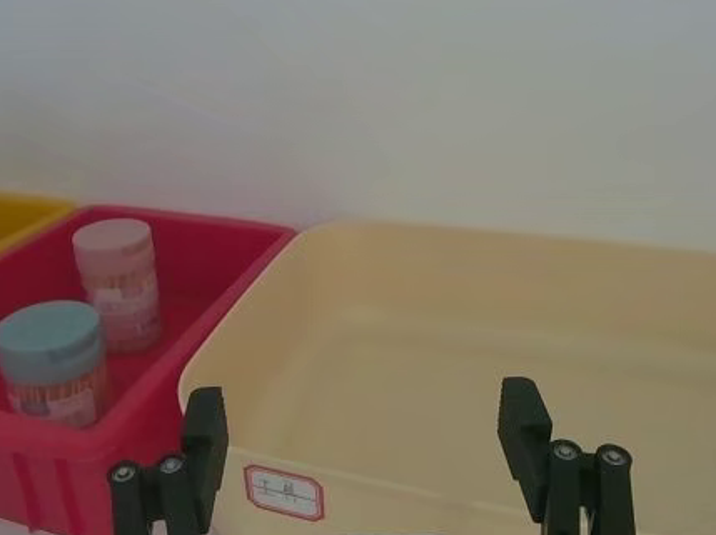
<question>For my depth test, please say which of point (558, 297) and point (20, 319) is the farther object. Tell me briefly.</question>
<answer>Between point (20, 319) and point (558, 297), the one that lies farther from the camera is point (558, 297).</answer>
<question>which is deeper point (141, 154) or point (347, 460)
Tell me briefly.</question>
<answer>Of the pair point (141, 154) and point (347, 460), the one farther out is point (141, 154).</answer>
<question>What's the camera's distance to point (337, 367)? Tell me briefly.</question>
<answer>In this image, the depth of point (337, 367) is roughly 43.1 cm.</answer>
